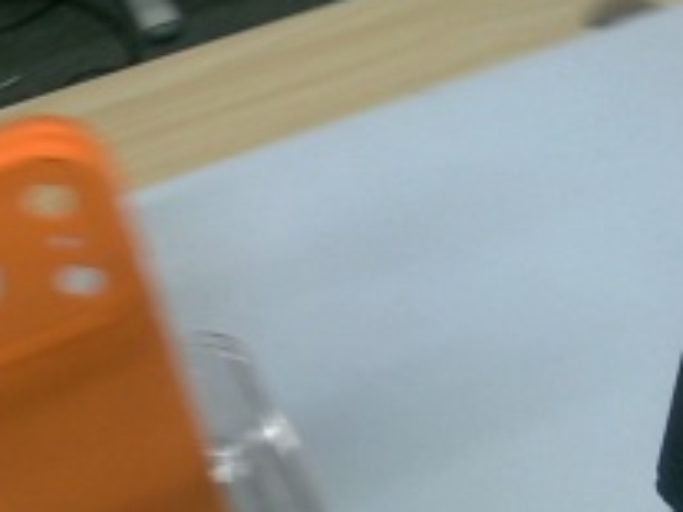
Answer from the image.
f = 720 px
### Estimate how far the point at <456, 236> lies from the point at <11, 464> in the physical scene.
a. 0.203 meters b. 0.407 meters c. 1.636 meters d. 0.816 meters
a. 0.203 meters

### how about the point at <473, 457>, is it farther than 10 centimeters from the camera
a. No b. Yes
b. Yes

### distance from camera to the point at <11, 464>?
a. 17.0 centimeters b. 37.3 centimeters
a. 17.0 centimeters

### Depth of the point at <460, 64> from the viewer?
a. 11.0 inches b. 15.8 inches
b. 15.8 inches

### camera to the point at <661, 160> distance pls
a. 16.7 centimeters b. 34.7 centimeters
b. 34.7 centimeters

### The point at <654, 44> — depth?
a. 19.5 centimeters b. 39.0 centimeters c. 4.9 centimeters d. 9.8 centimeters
b. 39.0 centimeters

